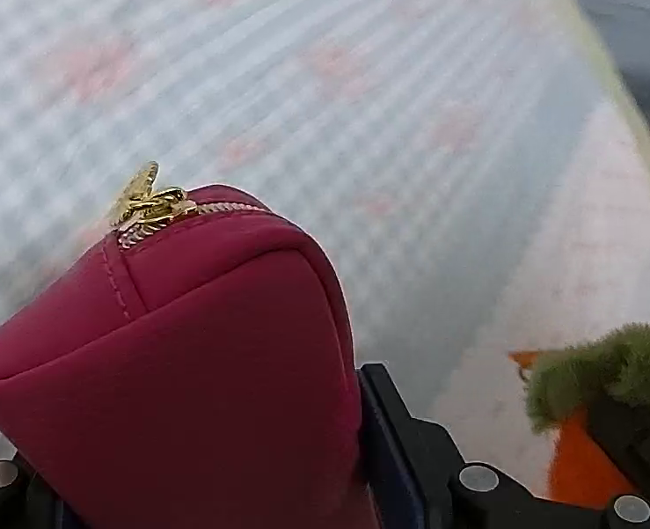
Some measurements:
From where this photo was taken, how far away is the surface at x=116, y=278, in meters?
approximately 0.076 meters
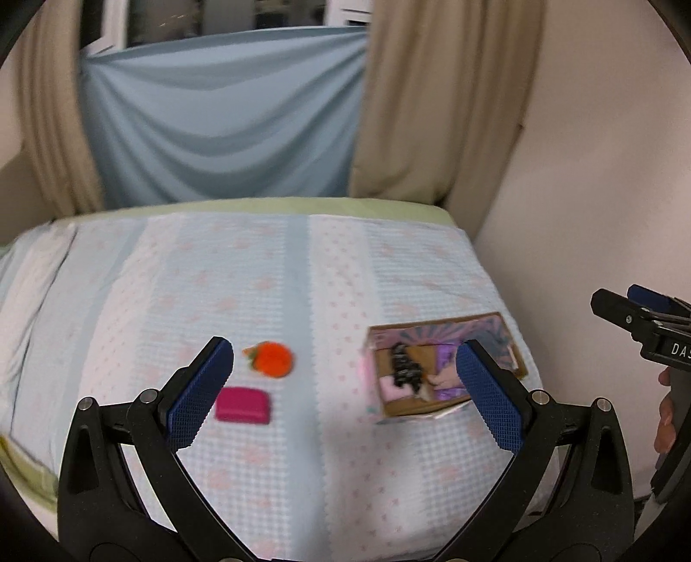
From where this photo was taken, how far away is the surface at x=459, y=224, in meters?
approximately 1.016 meters
